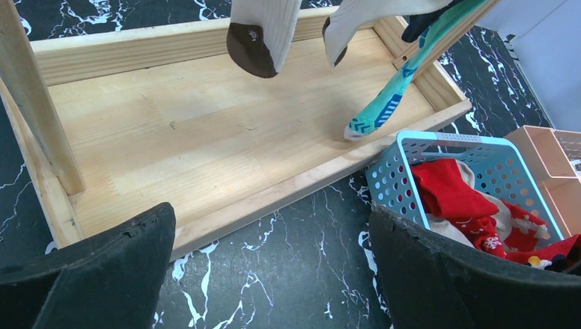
pixel <341, 220> depth value (mm):
394
point-to-point distance pixel <281, 205>–pixel <4, 87> (mm):
275
farther of pixel <189, 108> and pixel <456, 97>:
pixel <456, 97>
pixel <517, 57> distance from lens (mm):
851
pixel <445, 166> depth from viewpoint (mm):
426
pixel <189, 108> / pixel <445, 166> distance (mm):
329
pixel <4, 87> distance to camera (mm):
263
